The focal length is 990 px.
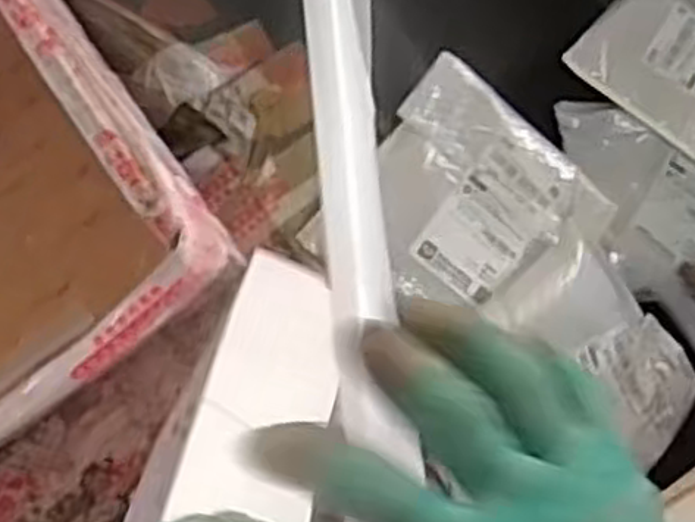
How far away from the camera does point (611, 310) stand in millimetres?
758

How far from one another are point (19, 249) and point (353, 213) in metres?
0.291

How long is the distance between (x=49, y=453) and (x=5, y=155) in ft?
0.632

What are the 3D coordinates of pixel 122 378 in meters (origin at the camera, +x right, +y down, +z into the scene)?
(-0.133, 0.071, 0.631)

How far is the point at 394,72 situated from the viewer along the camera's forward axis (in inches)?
29.97

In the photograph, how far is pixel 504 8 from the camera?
0.842m

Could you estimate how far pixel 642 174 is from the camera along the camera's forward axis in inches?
32.86

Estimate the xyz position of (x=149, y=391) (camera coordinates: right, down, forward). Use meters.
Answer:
(-0.116, 0.078, 0.624)

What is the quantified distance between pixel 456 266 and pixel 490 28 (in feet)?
0.724

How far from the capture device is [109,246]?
643mm

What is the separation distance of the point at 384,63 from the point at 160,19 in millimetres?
164

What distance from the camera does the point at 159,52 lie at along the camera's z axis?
0.725 meters

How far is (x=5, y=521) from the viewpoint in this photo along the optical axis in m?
0.615

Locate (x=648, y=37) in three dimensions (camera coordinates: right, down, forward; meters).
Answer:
(0.261, -0.194, 0.832)

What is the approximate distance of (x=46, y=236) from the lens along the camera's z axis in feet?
2.131

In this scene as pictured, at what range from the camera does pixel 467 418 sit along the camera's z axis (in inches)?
11.90
